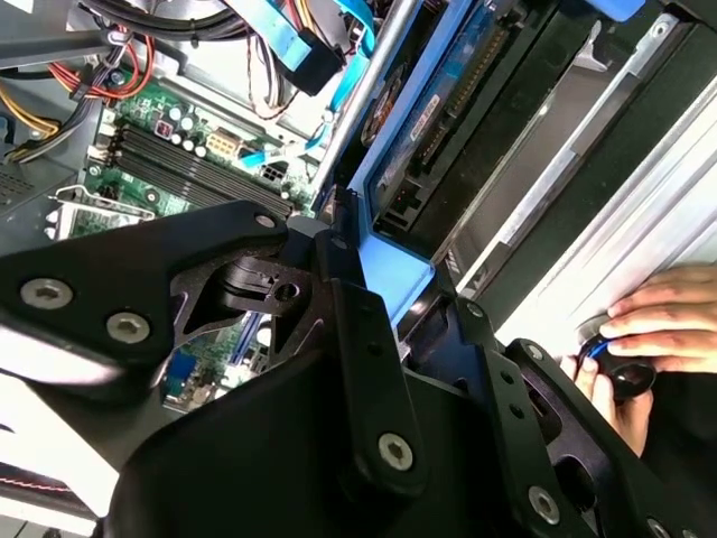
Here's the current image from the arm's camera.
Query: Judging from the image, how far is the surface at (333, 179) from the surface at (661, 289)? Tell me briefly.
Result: Somewhere around 33.0 cm.
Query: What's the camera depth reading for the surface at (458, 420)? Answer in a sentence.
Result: Its depth is about 8.6 cm.
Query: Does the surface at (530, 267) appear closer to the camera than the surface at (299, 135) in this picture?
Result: yes
